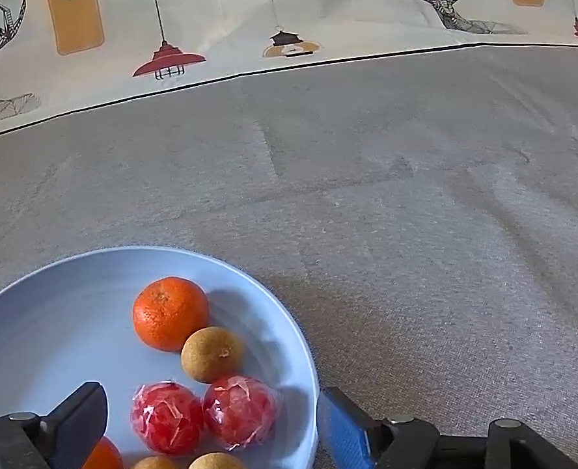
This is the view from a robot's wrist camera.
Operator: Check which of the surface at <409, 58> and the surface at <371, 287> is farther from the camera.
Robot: surface at <409, 58>
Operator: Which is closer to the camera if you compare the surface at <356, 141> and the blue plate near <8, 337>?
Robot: blue plate near <8, 337>
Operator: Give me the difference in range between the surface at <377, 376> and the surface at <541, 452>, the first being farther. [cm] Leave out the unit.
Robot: 14.2
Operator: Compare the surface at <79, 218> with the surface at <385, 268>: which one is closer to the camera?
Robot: surface at <385, 268>
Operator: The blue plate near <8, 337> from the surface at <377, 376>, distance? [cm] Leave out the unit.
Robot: 19.4
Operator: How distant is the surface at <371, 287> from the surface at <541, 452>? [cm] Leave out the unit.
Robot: 18.6
